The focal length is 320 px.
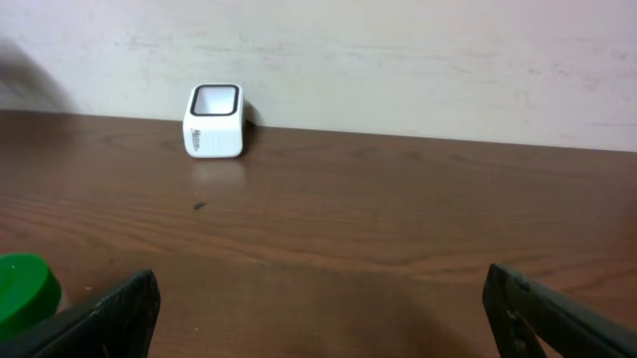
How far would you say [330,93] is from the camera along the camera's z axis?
573 millimetres

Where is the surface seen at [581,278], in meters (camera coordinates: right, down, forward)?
(0.259, 0.098, 0.311)

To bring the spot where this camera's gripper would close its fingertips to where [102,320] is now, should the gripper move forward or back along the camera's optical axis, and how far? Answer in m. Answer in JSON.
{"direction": "back", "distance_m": 0.023}

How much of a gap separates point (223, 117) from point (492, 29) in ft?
1.415

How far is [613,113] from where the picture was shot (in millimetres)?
533

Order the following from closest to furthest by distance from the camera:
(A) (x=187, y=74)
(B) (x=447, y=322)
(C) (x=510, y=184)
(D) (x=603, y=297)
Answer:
(B) (x=447, y=322) < (D) (x=603, y=297) < (C) (x=510, y=184) < (A) (x=187, y=74)

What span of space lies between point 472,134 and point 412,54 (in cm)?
18.5

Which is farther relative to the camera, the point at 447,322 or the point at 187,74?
the point at 187,74

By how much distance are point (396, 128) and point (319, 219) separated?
28.9 cm

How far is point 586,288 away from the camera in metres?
0.300

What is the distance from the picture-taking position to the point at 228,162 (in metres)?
0.496

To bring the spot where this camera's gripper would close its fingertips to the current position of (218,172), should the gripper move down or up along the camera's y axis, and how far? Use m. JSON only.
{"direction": "up", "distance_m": 0.042}

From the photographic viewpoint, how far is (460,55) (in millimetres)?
515

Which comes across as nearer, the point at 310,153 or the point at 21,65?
the point at 310,153

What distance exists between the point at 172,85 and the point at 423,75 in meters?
0.452

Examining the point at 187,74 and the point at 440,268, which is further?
the point at 187,74

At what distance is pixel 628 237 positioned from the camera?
36.6 centimetres

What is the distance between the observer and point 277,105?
0.597m

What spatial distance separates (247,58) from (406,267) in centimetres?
43.4

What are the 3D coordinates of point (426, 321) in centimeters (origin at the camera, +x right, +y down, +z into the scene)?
(9.3, 12.0, 26.8)

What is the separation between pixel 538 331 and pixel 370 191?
1.198ft

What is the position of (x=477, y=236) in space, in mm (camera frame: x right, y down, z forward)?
(182, 66, 362)

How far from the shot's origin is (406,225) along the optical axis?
0.375 m

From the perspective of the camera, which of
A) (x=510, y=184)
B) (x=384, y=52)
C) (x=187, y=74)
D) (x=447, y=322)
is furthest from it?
(x=187, y=74)

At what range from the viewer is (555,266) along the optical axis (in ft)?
1.063

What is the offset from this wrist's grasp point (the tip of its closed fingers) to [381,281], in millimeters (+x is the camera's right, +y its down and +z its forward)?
(62, 63, 209)

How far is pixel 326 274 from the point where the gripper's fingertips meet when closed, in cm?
22.3
